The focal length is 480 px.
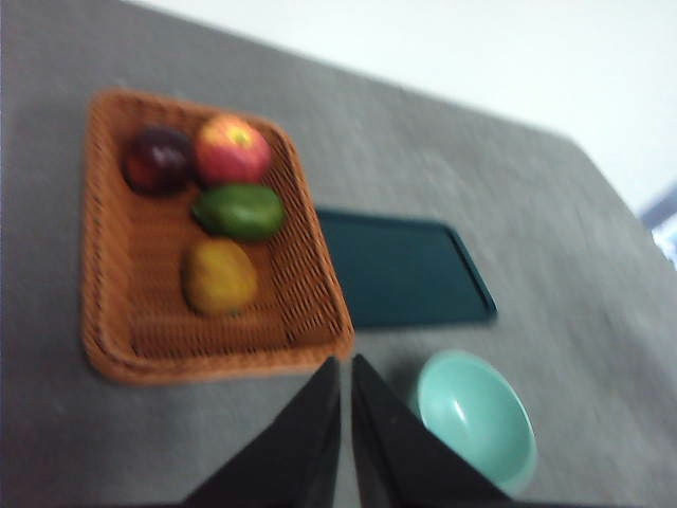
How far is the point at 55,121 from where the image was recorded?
1.533ft

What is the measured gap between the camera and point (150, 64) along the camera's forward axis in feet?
1.944

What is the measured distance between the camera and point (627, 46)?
0.978 meters

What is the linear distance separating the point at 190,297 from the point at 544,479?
386mm

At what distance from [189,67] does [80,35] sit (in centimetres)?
12.5

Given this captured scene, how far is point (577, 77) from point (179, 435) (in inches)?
40.73

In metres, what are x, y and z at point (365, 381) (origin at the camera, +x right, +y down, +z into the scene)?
(0.004, 0.028, 0.105)

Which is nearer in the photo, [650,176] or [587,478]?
[587,478]

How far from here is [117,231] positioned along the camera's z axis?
383mm

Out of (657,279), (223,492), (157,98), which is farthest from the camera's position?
(657,279)

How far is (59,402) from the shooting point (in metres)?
0.323

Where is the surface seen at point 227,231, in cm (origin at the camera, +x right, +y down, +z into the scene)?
(-10.7, -2.1, 43.3)

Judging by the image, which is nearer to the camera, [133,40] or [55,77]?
[55,77]

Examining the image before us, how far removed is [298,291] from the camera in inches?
17.15

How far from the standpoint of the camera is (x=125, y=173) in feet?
1.396

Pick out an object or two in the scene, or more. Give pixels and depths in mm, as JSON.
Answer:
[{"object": "dark purple fruit", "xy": [157, 161], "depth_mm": 413}, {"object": "flat black tray", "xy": [402, 270], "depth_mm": 572}, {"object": "yellow-orange fruit", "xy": [219, 275], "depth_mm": 377}, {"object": "green fruit", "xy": [240, 210], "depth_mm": 429}, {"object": "red apple", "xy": [231, 151], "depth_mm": 445}]

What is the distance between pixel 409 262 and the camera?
0.588 meters

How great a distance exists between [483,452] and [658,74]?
1.017 metres
